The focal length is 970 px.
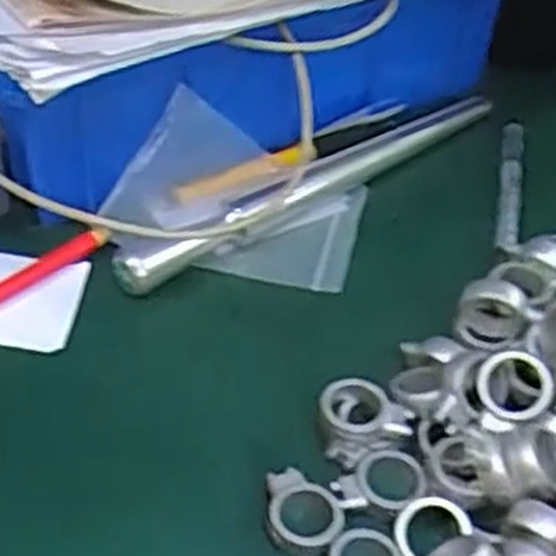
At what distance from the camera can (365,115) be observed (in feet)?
1.63

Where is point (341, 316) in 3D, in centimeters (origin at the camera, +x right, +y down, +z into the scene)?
(2.8, 1.7, 43.2)

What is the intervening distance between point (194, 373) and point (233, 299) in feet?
0.15

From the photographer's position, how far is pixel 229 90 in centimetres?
45.8

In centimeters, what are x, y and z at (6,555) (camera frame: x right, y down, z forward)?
(-9.9, 10.1, 34.9)

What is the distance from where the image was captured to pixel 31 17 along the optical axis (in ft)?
1.29

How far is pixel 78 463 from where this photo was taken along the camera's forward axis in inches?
15.14

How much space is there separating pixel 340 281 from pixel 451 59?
0.15m

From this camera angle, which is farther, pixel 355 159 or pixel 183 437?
pixel 355 159

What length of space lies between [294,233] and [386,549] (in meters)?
0.17

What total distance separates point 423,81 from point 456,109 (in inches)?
0.95

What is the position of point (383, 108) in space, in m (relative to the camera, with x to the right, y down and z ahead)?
(0.054, -0.088, 0.503)

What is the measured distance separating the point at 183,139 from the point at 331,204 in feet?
0.26

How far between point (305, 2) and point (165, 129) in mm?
87

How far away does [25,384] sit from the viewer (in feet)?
1.33

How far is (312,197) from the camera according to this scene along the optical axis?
47.2 centimetres

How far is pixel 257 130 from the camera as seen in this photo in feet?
1.61

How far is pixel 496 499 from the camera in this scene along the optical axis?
0.34m

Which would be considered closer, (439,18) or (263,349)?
(263,349)

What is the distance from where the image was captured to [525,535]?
13.09 inches

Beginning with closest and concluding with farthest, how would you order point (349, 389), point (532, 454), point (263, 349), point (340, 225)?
point (532, 454) < point (349, 389) < point (263, 349) < point (340, 225)

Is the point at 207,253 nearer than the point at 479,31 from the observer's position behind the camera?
Yes

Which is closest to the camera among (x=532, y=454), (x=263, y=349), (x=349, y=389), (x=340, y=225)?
(x=532, y=454)
